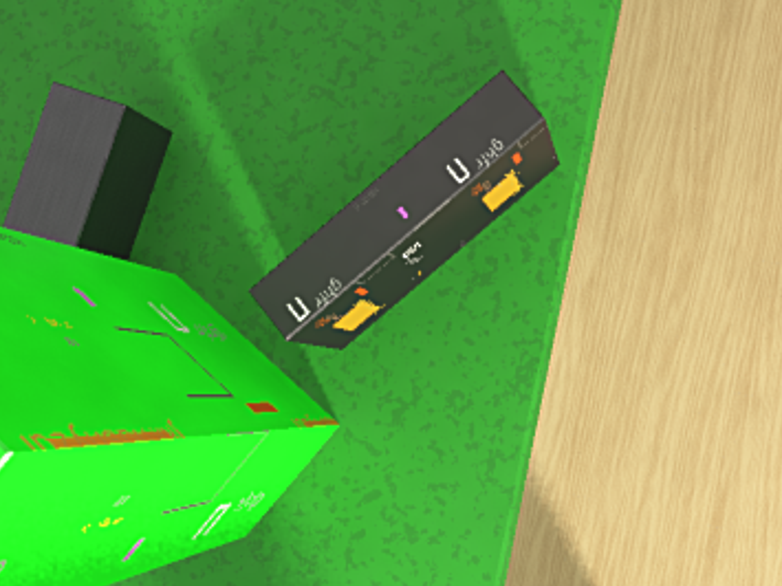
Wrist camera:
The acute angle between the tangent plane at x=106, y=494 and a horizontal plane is 90°.
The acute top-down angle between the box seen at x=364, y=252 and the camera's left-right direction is 39°.
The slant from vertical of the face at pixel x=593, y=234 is 90°.
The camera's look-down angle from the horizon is 74°.
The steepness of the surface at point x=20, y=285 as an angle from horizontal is 90°.
